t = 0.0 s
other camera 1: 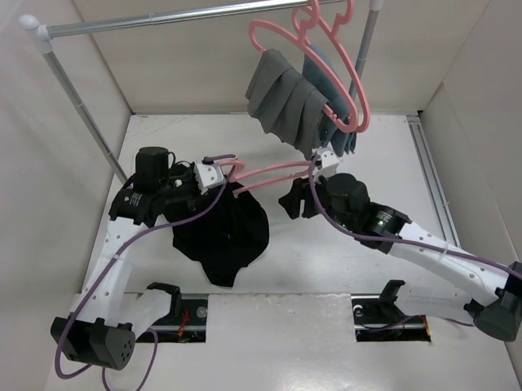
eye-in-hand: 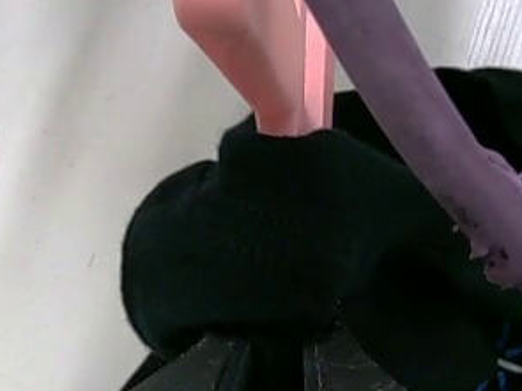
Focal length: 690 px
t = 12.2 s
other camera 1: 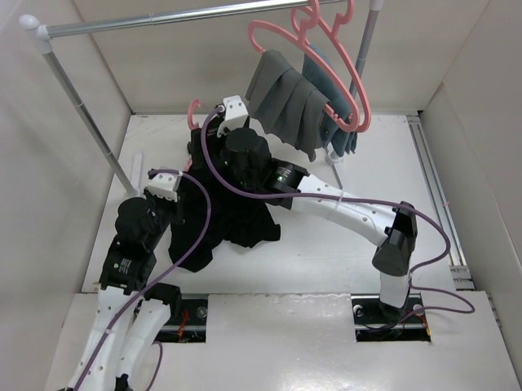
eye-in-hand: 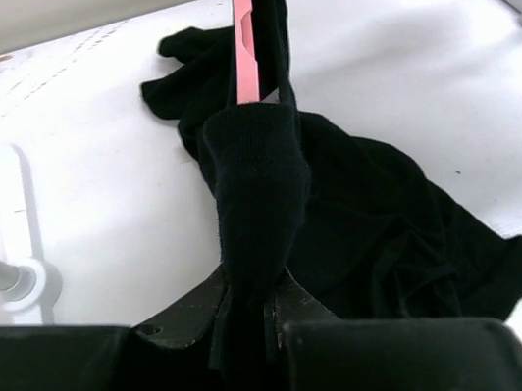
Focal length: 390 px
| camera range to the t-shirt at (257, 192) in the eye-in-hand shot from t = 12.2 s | 4 inches. |
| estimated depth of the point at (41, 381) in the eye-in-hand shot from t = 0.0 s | 17 inches. |
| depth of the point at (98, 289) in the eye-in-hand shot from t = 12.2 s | 16 inches. |
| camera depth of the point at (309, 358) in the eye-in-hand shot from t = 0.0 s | 4 inches. |
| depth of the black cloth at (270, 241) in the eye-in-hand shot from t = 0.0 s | 5 inches. |
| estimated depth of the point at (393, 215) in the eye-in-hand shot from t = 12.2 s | 14 inches. |
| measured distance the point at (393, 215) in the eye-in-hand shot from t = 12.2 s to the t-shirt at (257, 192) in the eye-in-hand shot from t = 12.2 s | 11 inches. |
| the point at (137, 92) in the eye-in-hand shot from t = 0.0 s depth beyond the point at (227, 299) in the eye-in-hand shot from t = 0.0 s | 13 inches. |
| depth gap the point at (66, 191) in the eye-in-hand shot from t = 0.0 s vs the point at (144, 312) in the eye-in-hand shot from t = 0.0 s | 13 inches. |
